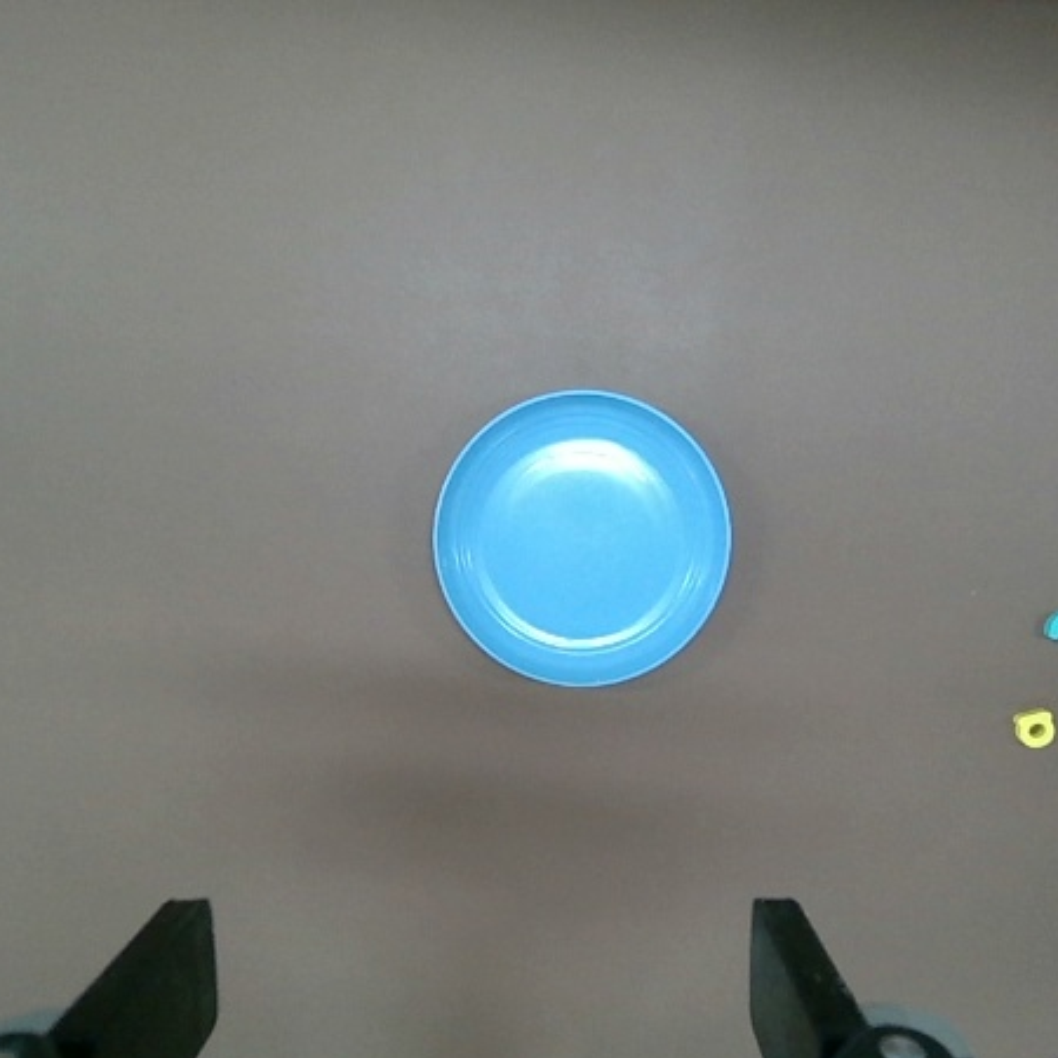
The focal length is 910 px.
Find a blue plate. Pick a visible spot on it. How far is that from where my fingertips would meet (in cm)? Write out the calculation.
Where the fingertips would meet: at (486, 919), depth ~ 16.4 cm
Blue plate: at (579, 534), depth ~ 62.1 cm
Ahead = object depth - fingertip depth = 62.1 - 16.4 = 45.7 cm
Right of the fingertips ~ 3.5 cm
Down from the fingertips ~ -8.9 cm
Distance = sqrt(ahead**2 + right**2 + down**2) = sqrt(45.7**2 + 3.5**2 + (-8.9)**2) = 46.7 cm
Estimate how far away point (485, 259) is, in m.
0.607
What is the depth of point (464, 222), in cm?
60.4
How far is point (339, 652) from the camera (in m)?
0.640
